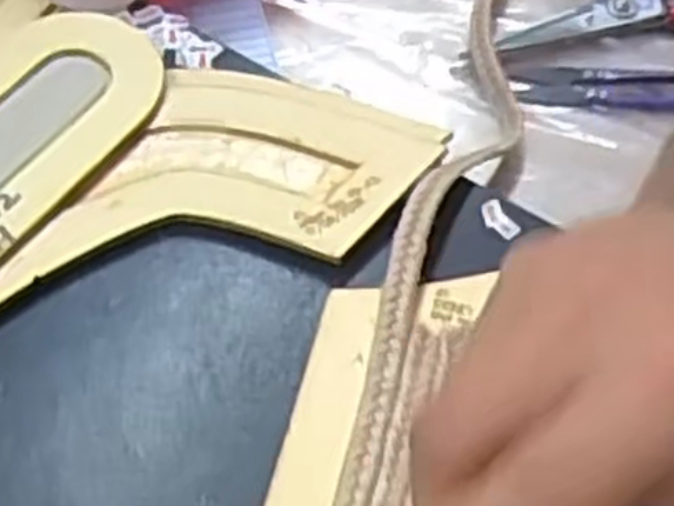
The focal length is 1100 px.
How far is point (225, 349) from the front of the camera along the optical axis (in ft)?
1.220

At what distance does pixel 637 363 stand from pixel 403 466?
0.435 ft

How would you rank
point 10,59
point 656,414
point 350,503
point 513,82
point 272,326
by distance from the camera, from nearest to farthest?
1. point 656,414
2. point 350,503
3. point 272,326
4. point 10,59
5. point 513,82

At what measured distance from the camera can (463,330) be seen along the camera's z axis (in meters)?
0.364

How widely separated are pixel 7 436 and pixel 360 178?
0.478ft

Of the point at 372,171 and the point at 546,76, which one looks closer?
the point at 372,171

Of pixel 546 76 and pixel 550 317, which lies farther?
pixel 546 76

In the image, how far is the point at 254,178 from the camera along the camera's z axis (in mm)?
393

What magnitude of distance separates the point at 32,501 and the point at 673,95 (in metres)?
0.297

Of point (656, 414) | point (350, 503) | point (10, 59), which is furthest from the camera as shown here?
point (10, 59)

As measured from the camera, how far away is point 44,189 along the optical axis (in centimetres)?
38.2

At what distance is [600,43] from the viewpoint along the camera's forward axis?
0.470 m

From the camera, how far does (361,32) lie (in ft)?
1.565

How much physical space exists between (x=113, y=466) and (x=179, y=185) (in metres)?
0.100

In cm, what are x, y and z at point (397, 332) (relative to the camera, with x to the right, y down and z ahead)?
(2.0, 2.6, 35.9)

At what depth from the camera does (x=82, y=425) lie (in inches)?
13.99

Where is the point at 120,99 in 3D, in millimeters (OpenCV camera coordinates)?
(-81, -57, 407)

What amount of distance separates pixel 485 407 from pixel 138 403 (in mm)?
163

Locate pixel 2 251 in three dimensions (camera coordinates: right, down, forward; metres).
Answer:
(-0.112, -0.001, 0.367)

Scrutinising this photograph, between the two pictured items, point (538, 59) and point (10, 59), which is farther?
point (538, 59)

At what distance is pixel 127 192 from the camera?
38.8cm

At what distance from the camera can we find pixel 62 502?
1.118 ft

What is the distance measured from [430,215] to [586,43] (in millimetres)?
147
